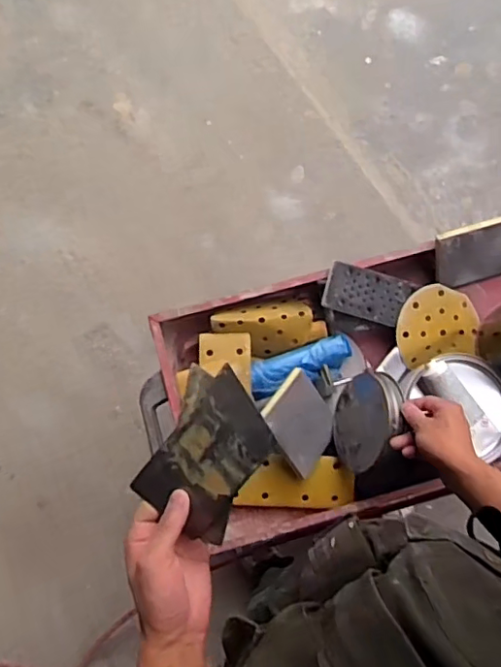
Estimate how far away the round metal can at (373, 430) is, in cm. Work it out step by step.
Opposite edges: (368, 371), (368, 471)
Physical size ≈ 13.5 cm
Size in pixels = 471 - 371 = 100 px
Focal length ≈ 580 px
Depth = focal length × physical size / size in pixels = 580 × 13.5 / 100 = 78.3 cm
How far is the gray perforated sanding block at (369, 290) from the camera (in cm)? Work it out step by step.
Opposite edges: (325, 282), (404, 304)
Physical size ≈ 11.7 cm
Size in pixels = √((404 - 325)² + (304 - 282)²) = 82 px
Depth = focal length × physical size / size in pixels = 580 × 11.7 / 82 = 82.8 cm
